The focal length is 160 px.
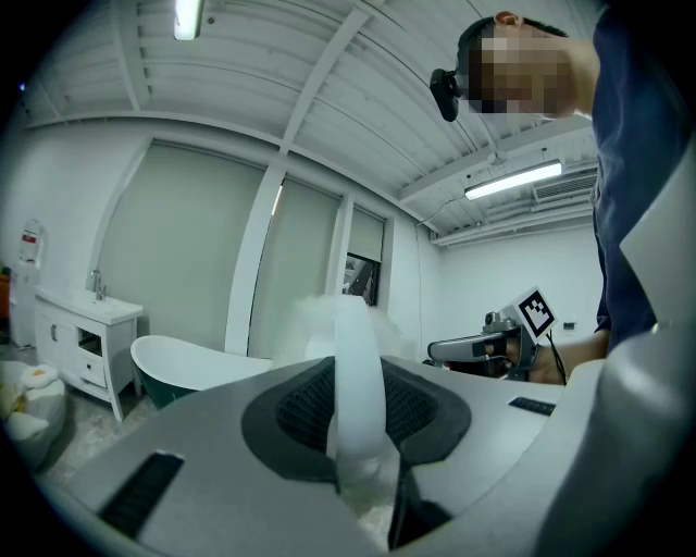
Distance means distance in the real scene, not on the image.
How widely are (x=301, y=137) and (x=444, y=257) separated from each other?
3.078 metres

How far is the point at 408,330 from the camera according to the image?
2390 mm

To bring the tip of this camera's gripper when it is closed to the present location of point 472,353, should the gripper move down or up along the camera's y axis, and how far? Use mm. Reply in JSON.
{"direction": "down", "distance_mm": 44}

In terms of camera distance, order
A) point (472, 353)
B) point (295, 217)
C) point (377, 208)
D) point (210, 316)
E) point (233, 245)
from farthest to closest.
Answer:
point (377, 208), point (295, 217), point (233, 245), point (210, 316), point (472, 353)

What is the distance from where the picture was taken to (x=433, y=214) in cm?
255.3

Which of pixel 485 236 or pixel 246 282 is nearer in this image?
pixel 246 282

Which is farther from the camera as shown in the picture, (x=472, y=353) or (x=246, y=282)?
(x=246, y=282)

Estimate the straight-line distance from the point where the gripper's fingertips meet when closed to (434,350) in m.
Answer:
0.147

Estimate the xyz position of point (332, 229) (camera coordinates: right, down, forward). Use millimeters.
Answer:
(-221, -619, 1976)

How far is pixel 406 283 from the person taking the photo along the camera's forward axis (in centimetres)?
240.9

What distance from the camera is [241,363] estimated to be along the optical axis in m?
1.174

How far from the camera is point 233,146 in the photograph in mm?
1198

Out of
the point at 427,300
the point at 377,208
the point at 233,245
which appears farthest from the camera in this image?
the point at 427,300

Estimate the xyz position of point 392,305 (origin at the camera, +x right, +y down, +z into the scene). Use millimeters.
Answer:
(582, 365, 2224)

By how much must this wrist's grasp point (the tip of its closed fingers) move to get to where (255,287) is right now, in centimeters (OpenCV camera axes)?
(-94.4, 3.4, 137.8)

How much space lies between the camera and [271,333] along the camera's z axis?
1.540 metres

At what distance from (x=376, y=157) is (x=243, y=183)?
1.527 meters

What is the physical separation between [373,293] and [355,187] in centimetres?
150.4

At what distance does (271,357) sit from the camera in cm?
151.6

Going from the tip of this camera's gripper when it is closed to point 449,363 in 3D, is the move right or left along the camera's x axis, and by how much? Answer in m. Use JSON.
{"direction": "right", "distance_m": 0.137}

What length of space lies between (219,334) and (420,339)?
2.763 m

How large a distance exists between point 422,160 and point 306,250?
1726 millimetres

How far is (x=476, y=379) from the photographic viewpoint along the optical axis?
0.211 feet

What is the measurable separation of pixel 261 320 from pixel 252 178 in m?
1.515

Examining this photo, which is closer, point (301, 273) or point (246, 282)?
point (246, 282)

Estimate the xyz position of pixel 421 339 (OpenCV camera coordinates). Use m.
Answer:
(1.203, 1.032, 2.556)

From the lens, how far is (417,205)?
239.2 cm
